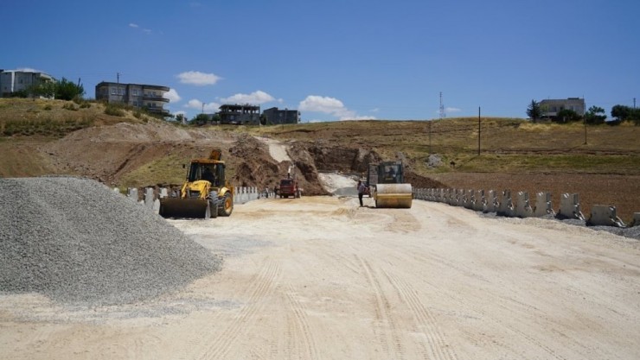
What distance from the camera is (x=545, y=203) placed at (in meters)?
21.6

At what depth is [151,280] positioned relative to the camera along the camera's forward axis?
8789mm

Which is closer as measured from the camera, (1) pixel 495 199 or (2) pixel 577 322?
(2) pixel 577 322

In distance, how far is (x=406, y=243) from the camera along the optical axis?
15461 millimetres

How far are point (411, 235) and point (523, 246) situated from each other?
4141 mm

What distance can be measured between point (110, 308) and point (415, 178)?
183 ft

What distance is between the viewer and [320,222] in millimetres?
22766

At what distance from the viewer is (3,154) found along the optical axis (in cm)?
3678

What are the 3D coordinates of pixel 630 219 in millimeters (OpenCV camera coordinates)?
(12116, 1555, 21031)

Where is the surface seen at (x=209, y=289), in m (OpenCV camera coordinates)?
(-1.84, 1.83, 8.98)

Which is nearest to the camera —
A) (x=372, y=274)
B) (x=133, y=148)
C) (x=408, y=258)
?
(x=372, y=274)

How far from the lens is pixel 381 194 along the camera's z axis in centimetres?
3145

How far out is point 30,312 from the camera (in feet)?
23.1

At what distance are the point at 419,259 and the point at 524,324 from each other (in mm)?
5467

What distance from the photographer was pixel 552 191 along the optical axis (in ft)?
130

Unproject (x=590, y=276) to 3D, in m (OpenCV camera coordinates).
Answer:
(5.16, 1.85, 10.28)

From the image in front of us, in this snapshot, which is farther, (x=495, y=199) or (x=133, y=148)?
(x=133, y=148)

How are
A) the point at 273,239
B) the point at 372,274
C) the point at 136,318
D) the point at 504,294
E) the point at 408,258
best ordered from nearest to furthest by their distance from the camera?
the point at 136,318
the point at 504,294
the point at 372,274
the point at 408,258
the point at 273,239

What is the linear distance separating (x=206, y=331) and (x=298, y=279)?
12.1 ft

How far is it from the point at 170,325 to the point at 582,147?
273ft

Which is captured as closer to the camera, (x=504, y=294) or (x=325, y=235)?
(x=504, y=294)

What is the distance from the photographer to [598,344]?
20.7 feet

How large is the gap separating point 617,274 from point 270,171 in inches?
2014
